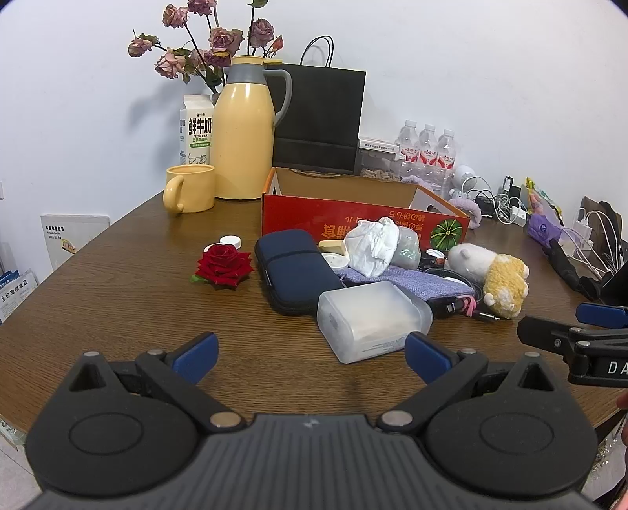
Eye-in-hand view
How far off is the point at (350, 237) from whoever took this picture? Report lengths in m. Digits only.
0.395

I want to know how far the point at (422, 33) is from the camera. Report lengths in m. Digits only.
0.621

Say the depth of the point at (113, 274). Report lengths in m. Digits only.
0.298

